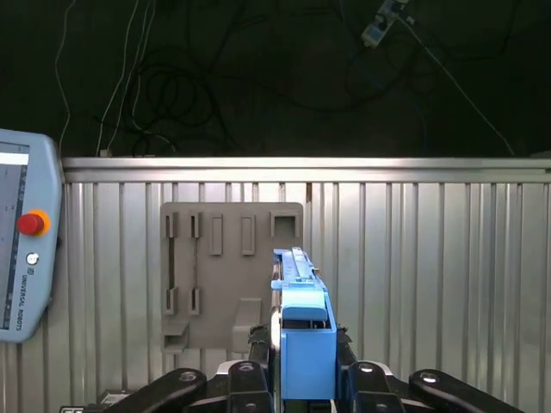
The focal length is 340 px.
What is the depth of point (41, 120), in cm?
134.7
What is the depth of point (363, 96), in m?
1.331
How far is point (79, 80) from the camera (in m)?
1.342
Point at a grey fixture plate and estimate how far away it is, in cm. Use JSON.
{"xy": [216, 285], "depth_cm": 50.1}
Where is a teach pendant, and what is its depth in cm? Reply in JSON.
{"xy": [26, 249], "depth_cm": 46.8}
